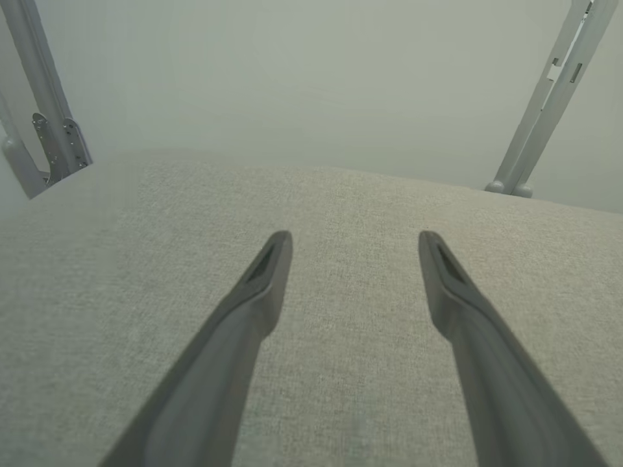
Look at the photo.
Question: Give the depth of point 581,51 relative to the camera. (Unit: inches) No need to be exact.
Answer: 19 in.

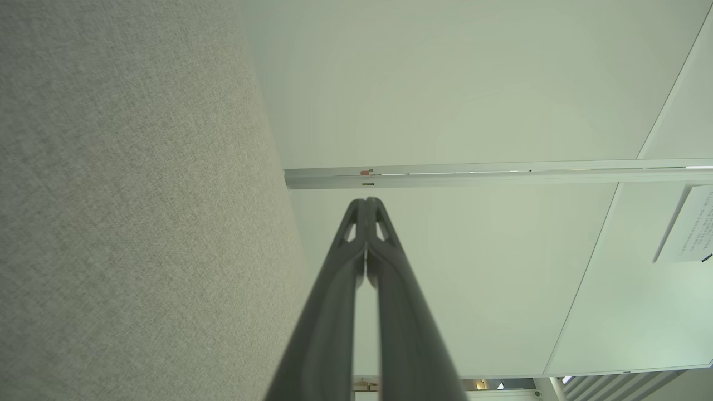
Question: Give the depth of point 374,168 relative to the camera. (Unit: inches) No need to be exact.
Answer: 29 in.

